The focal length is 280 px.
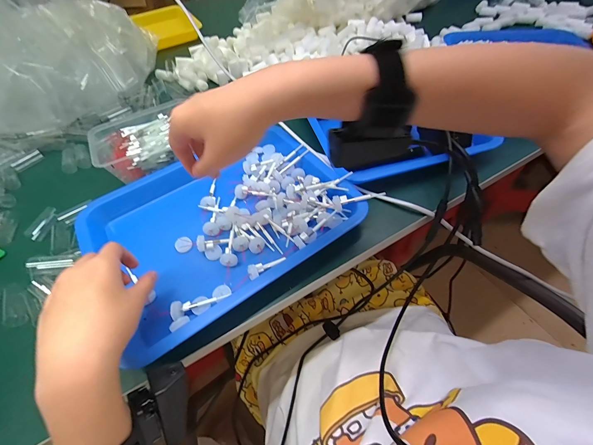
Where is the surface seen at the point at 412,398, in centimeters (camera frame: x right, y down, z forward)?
(14.2, 21.6, 34.4)

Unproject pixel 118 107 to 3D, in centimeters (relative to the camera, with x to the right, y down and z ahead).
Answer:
(-37.2, -24.0, 58.4)

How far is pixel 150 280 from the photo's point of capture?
0.942 ft

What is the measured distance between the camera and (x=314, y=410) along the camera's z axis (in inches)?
15.45

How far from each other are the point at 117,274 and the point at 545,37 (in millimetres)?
964

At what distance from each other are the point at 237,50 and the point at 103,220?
0.528 metres

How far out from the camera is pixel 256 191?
15.81 inches

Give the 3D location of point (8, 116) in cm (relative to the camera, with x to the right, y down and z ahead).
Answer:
(-50.1, -18.4, 48.7)

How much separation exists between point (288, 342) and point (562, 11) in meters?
1.039

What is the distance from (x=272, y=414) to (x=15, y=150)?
0.643 meters

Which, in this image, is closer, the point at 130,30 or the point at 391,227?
the point at 391,227

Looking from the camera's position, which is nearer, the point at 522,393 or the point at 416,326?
the point at 522,393

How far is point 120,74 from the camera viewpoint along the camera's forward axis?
1.855 ft

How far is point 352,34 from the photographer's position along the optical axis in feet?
2.176

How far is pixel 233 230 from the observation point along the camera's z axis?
37.3 cm

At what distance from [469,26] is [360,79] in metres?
0.749

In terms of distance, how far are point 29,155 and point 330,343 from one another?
0.641 metres

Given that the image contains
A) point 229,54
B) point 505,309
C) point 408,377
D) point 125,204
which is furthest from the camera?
point 505,309

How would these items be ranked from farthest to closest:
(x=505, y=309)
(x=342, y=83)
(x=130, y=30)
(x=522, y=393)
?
(x=505, y=309) > (x=130, y=30) > (x=522, y=393) > (x=342, y=83)

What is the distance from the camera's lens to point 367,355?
41.0 cm

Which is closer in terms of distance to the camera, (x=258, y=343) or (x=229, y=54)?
(x=258, y=343)

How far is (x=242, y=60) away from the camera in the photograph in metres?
0.635

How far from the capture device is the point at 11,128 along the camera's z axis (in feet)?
1.634
